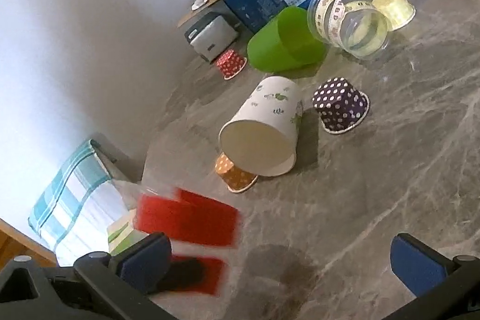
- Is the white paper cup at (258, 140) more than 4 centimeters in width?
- Yes.
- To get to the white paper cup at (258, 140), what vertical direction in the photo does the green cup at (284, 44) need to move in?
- Down.
